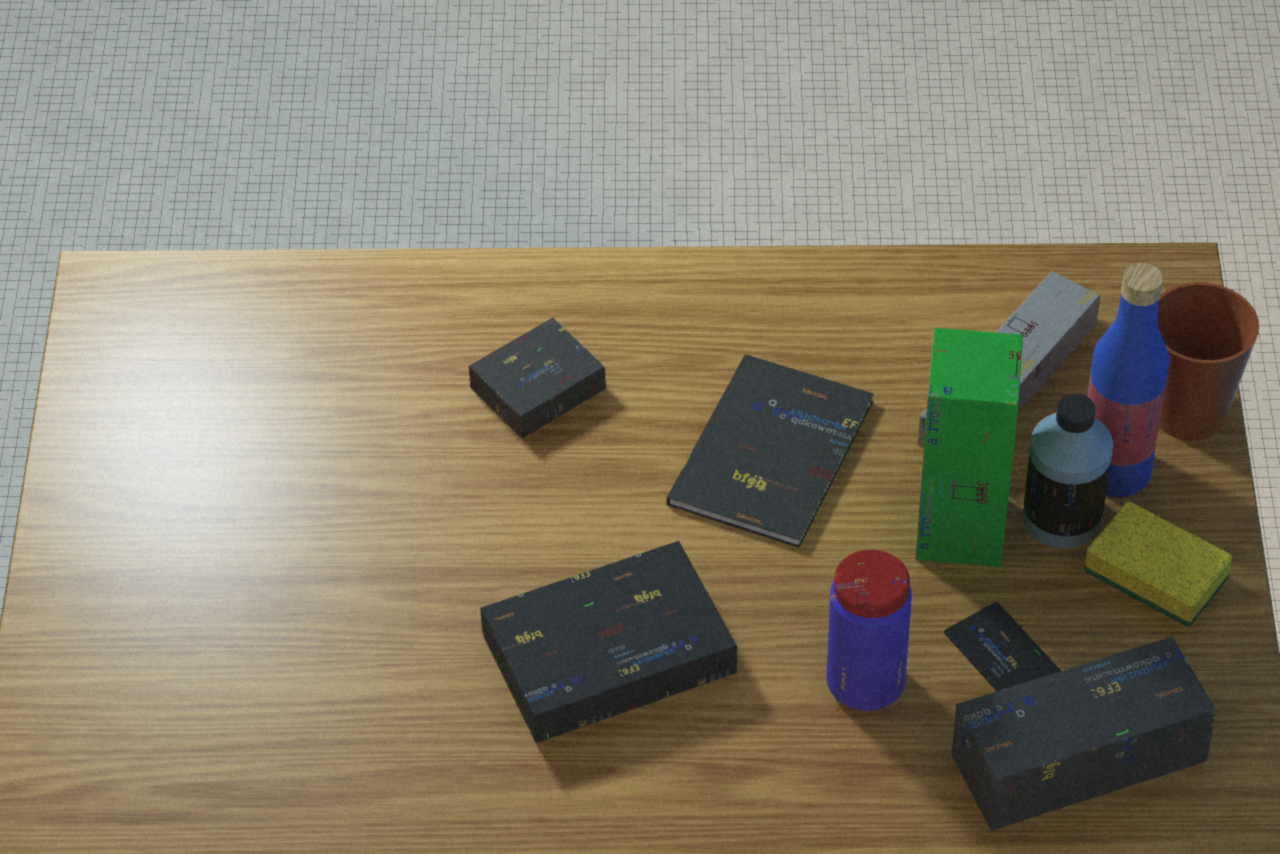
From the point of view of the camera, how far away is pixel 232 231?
4098 millimetres

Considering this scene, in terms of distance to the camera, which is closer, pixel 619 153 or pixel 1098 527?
pixel 1098 527

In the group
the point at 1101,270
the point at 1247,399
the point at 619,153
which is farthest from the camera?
the point at 619,153

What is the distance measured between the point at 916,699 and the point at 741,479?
25.3cm

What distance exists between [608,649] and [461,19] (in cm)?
190.7

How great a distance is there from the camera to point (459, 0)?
4.37 m

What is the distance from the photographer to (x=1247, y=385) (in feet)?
12.82

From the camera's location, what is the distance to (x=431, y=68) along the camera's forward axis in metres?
4.28

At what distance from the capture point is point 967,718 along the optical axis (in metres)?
2.50

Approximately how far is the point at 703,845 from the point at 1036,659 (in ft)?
1.03

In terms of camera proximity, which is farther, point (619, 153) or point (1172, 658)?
point (619, 153)

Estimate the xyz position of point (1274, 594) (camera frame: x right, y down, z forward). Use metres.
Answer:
(0.707, 0.187, 3.707)

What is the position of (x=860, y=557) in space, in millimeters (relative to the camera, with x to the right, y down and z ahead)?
(167, 99, 2514)

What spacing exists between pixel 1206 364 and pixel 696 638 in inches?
18.50

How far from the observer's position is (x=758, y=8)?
4348 millimetres

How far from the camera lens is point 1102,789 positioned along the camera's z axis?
8.279ft

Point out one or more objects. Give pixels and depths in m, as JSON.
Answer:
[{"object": "bottle", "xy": [1131, 380], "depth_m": 2.614}, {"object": "book", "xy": [770, 450], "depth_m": 2.746}]

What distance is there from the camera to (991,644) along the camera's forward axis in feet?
8.61
